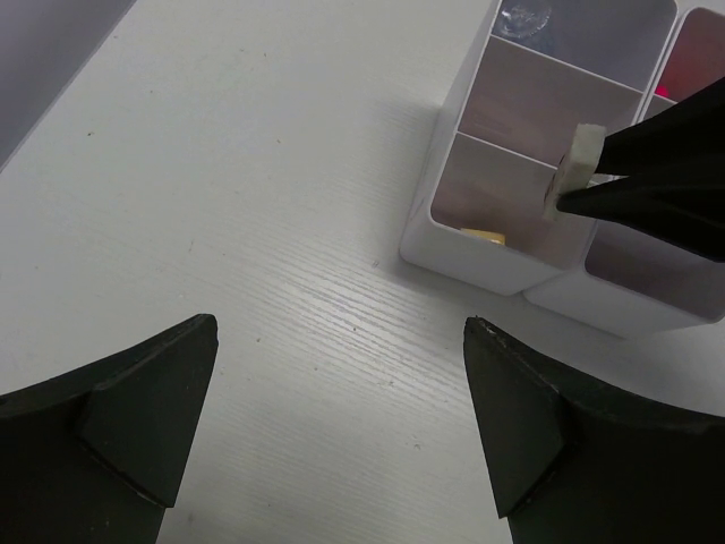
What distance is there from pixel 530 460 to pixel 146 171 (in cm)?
30.7

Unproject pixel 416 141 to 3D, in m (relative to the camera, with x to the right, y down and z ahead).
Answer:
(0.049, -0.106, 0.350)

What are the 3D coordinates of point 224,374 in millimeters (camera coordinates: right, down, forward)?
(-81, 62, 280)

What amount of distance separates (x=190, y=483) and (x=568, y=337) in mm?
270

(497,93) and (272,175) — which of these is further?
(272,175)

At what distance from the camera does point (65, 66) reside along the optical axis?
32.8 cm

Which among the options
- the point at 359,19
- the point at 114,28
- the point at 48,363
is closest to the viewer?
the point at 48,363

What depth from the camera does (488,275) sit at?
0.294m

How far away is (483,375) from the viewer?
0.415 feet

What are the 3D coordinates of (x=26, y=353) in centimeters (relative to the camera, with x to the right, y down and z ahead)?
(-19.9, 4.7, 26.7)

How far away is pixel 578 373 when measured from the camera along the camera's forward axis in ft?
0.308

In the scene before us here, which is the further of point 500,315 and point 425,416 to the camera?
point 500,315

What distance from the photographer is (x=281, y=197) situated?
32.0 centimetres

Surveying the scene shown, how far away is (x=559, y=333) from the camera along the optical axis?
0.321 m

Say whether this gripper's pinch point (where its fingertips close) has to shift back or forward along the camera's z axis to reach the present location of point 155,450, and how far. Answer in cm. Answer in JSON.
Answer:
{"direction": "back", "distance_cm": 4.3}

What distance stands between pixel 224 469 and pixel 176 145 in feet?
0.733

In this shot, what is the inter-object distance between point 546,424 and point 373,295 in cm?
22.6

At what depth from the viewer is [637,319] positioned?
28.7cm

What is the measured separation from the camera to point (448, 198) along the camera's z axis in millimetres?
310

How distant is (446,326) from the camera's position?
0.310m

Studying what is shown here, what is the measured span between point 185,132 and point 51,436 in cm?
29.5

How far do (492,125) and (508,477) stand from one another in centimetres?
25.6

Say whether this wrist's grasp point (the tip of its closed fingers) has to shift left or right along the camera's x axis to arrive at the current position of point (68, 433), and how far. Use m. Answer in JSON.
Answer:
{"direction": "left", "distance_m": 0.043}

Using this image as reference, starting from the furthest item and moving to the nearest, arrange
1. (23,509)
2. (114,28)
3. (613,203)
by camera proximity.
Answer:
(114,28), (613,203), (23,509)

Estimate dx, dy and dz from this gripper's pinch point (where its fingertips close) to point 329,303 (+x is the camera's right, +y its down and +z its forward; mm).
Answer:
(-12, 1, 154)

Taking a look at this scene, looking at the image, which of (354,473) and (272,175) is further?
(272,175)

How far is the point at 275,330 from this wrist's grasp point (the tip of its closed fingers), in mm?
151
